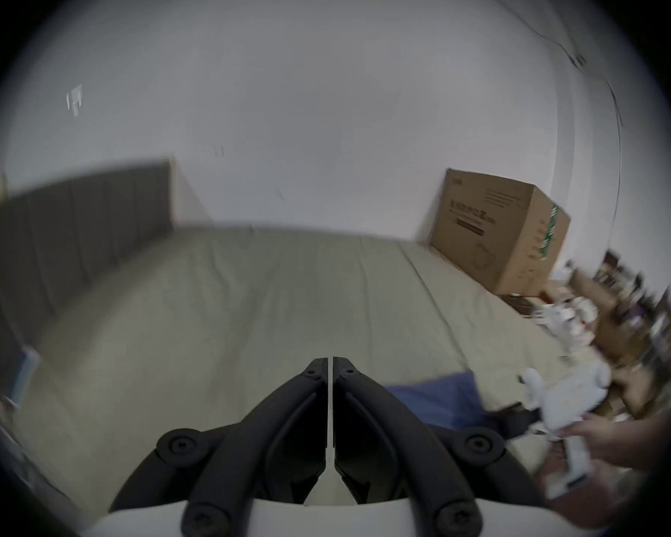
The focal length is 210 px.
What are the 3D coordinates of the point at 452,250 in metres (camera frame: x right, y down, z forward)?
(0.640, -0.099, 1.047)

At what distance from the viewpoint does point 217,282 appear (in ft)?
1.538

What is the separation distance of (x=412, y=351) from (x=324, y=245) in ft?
1.723

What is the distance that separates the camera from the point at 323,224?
1.114 meters

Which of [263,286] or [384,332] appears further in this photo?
[263,286]

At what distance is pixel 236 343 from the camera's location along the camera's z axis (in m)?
0.322

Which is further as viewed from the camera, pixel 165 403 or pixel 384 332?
pixel 384 332

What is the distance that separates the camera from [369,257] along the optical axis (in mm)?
794

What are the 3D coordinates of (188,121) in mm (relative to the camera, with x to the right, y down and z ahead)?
(-715, -732, 713)

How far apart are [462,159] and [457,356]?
1.211 m

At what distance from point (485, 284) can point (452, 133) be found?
0.883m

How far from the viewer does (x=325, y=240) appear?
2.833 ft

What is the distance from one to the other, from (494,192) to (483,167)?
52.8cm

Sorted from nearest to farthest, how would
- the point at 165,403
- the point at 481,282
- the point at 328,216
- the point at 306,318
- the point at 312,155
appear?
the point at 165,403 < the point at 306,318 < the point at 481,282 < the point at 312,155 < the point at 328,216

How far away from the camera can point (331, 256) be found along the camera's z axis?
72.5 cm

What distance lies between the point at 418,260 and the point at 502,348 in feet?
1.707

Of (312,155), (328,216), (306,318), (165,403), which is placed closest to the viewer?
(165,403)

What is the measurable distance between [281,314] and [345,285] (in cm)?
21.0

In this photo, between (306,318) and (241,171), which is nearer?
(306,318)

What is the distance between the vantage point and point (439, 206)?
117.5cm

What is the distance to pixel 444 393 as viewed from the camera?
0.988 ft

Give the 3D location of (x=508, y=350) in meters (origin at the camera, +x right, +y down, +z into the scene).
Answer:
(0.473, 0.221, 0.426)

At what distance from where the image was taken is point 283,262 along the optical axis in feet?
2.033
